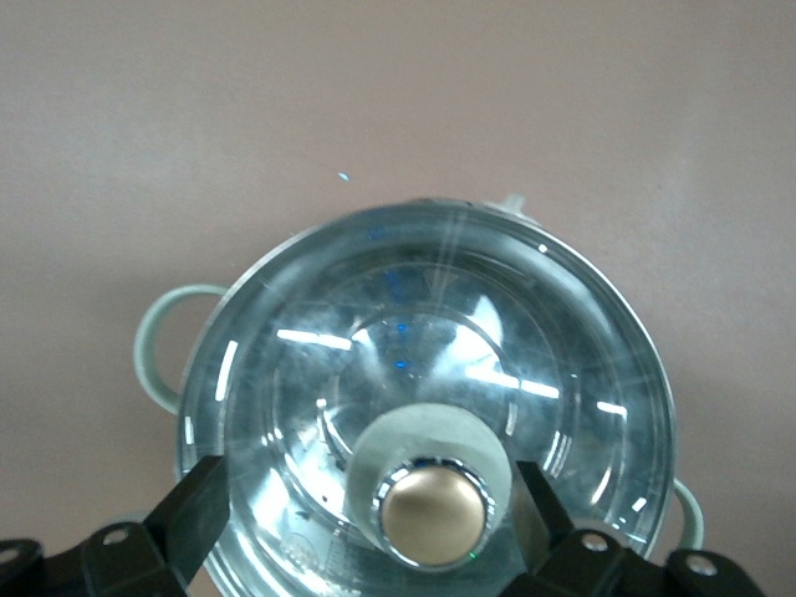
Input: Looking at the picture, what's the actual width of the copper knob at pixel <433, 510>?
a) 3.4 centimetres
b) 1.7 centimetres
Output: a
